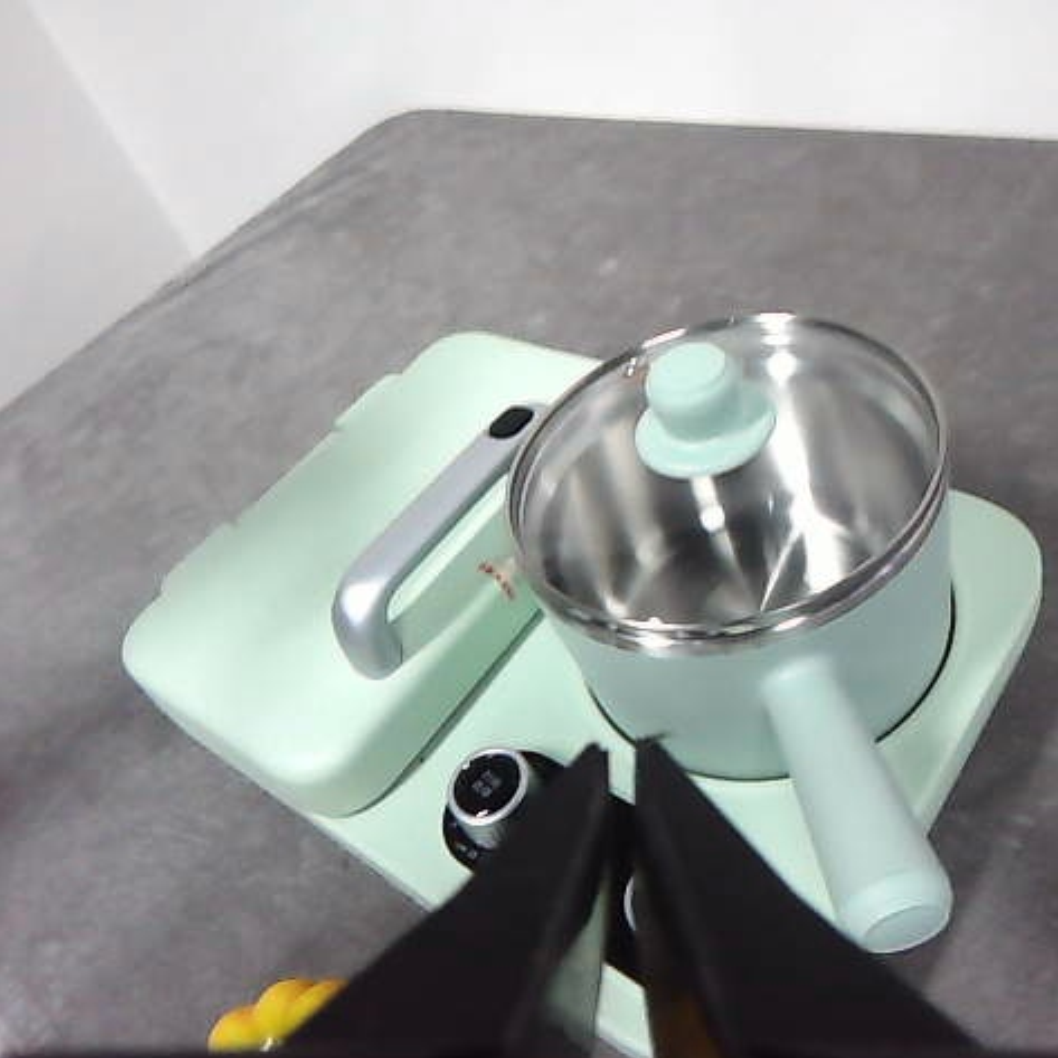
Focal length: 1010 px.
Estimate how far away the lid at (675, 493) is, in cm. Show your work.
Actual size ~ 15.1 cm
Opposite edges: (512, 532), (943, 430)
Size in the image = sqrt((943 - 512)**2 + (532 - 430)**2) = 443 px
Depth = focal length * actual size / size in the image = 1010 * 15.1 / 443 = 34.4 cm
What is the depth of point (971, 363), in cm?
56.5
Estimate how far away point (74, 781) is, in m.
0.54
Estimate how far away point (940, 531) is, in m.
0.33
